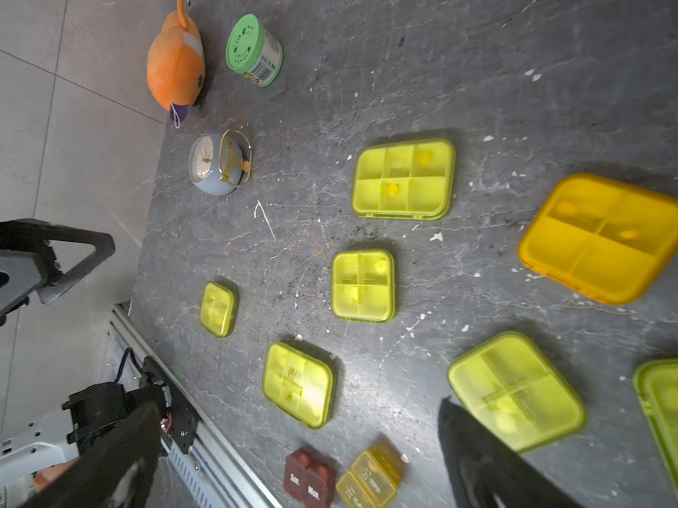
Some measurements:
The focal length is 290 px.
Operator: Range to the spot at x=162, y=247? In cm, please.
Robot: 54.0
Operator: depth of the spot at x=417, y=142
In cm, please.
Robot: 28.6
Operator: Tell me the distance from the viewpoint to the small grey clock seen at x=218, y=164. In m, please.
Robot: 0.390
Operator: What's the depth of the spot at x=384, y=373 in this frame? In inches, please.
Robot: 12.0
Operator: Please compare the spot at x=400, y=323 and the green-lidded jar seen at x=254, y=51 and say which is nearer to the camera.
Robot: spot at x=400, y=323
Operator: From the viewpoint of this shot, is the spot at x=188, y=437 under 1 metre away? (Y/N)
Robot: Y
